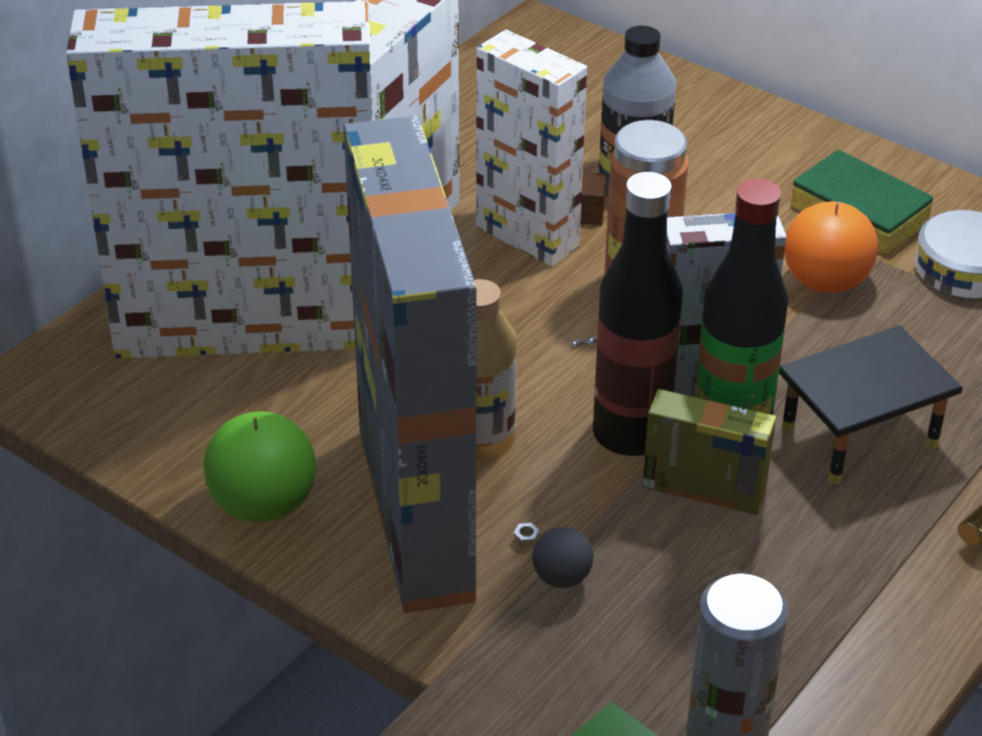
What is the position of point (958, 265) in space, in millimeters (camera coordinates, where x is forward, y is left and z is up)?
(1603, -383, 84)

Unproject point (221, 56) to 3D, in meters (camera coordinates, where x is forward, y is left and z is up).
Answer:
(1.386, 0.191, 0.221)

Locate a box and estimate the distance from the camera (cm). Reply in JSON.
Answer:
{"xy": [222, 172], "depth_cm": 145.2}

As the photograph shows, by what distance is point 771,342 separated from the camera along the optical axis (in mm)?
1402

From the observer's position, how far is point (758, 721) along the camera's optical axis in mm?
1230

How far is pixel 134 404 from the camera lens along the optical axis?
1.52 m

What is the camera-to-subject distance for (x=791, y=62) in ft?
6.05

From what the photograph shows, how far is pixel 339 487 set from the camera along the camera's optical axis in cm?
145.6

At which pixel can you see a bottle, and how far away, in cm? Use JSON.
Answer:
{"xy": [745, 309], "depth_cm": 137.9}

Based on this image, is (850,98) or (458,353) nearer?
(458,353)

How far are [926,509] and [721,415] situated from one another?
174 mm

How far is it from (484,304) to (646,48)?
1.174ft

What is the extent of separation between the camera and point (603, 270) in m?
1.65

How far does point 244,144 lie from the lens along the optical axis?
1.44 m

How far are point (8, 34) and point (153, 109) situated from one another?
4.90 inches

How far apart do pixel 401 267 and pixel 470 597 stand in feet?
0.92

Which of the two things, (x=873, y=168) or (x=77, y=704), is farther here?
(x=77, y=704)

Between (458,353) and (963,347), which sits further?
(963,347)

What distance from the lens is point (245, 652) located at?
2.07m
